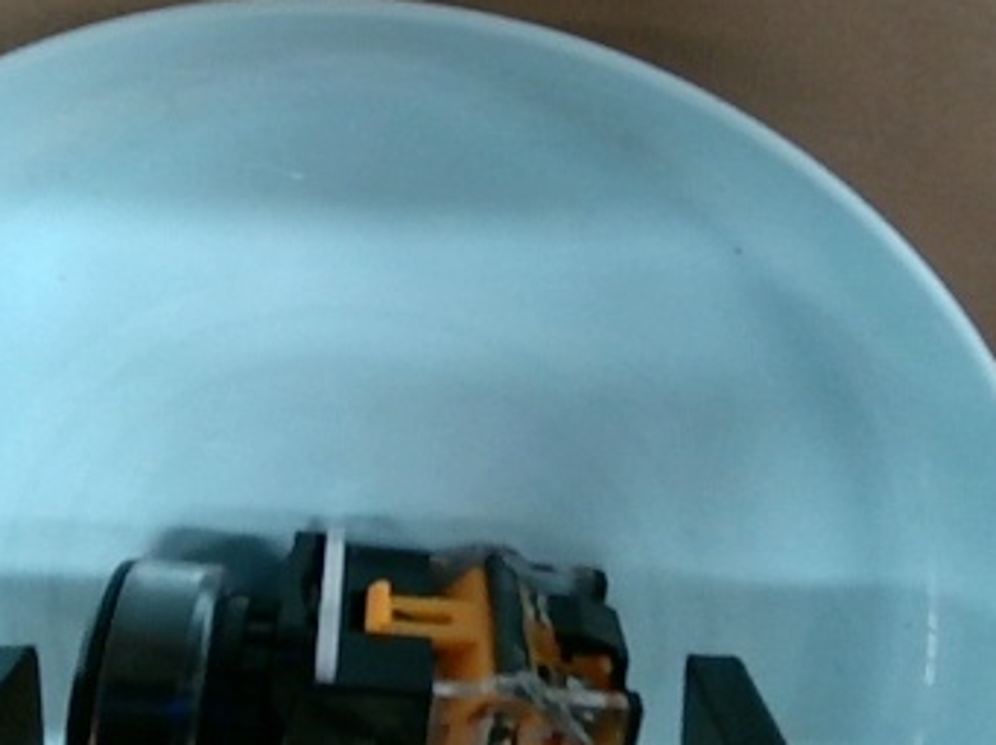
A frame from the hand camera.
Could you work out how far sideways the hand has to go to line up with the orange switch at 381,723?
right 0.003 m
Q: in the gripper's frame, how should the end effector translate to align with the light blue plate at 357,238?
a. left 0.001 m, down 0.066 m
b. left 0.001 m, up 0.066 m
b
